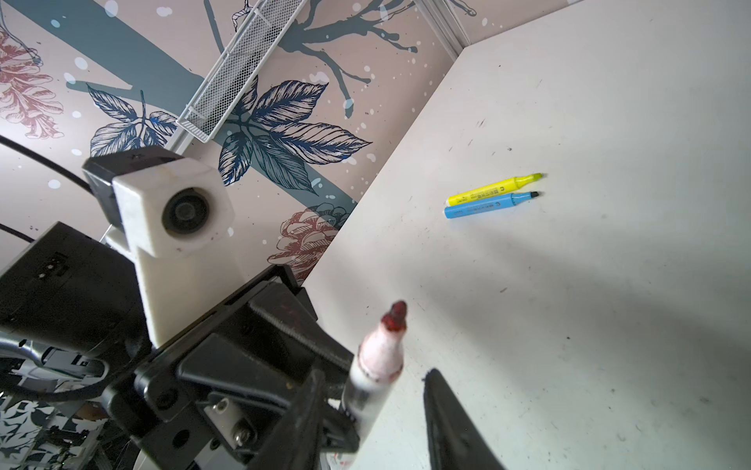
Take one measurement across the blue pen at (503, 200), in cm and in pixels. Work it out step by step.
Physical span: about 11.6 cm
Opposite edges: (444, 212), (539, 194)
Span in the image = sqrt((539 - 444)^2 + (212 - 194)^2) = 97 px
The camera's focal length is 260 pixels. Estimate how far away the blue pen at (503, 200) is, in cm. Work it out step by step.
Distance from the camera = focal length * physical span / span in the image = 260 * 11.6 / 97 = 31.1 cm
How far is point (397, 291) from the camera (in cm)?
38.8
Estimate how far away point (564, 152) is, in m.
0.297
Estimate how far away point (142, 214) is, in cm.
9.8
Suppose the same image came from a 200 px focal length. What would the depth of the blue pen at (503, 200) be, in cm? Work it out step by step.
Distance from the camera = focal length * physical span / span in the image = 200 * 11.6 / 97 = 23.9 cm
